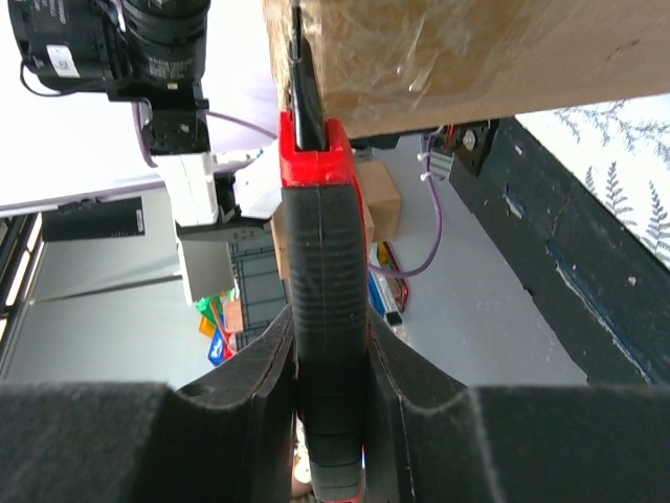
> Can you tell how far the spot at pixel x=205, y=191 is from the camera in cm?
49.4 cm
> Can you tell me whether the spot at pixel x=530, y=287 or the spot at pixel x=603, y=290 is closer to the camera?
the spot at pixel x=603, y=290
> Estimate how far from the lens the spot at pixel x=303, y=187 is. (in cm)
9.0 cm
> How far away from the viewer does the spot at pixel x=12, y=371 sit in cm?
259.5 cm
